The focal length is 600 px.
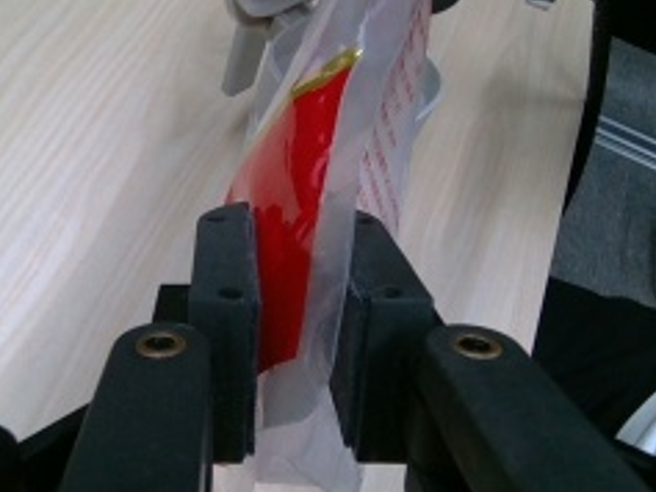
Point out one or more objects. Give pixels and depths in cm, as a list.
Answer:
- bag (311, 186): 9.6 cm

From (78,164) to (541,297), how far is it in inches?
11.23

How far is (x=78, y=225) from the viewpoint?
32.0 cm

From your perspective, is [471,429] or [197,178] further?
[197,178]

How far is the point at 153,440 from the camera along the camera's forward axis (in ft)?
0.192

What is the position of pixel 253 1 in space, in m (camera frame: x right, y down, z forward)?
(-0.034, -0.109, 0.268)

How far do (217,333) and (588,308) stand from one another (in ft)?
1.449

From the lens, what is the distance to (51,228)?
315 mm

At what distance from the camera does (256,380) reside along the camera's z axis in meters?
0.088

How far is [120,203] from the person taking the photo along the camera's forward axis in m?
0.333

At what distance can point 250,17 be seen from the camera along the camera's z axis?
27.7 cm

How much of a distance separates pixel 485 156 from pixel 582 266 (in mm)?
855

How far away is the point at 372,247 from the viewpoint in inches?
4.03

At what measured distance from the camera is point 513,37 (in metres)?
0.485

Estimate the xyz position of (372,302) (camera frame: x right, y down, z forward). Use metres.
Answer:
(0.006, 0.008, 0.085)

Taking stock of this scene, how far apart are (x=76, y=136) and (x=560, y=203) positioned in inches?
12.24

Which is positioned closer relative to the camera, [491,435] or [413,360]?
[491,435]

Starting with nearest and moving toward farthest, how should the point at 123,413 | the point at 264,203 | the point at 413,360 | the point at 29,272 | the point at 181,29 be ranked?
1. the point at 123,413
2. the point at 413,360
3. the point at 264,203
4. the point at 29,272
5. the point at 181,29
